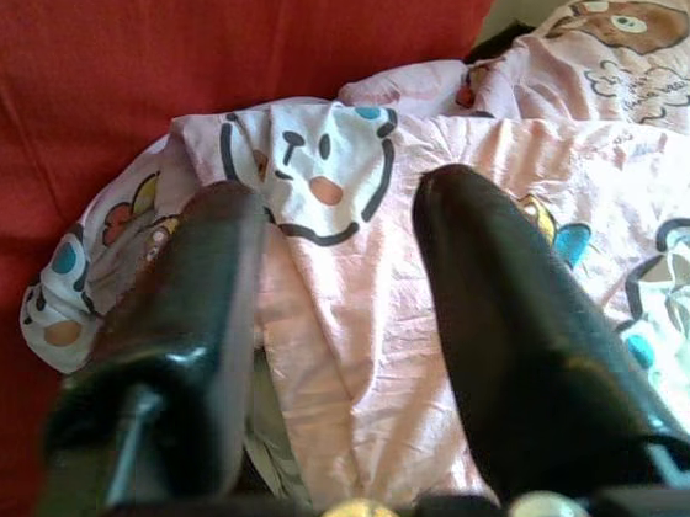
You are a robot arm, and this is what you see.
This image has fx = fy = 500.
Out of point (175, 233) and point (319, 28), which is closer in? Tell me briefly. Point (175, 233).
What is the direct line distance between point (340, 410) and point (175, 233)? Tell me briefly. That's roughly 30.1 cm.
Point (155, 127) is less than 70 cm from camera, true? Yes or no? Yes
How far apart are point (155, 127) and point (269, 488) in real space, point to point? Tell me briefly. Just about 37.4 cm.
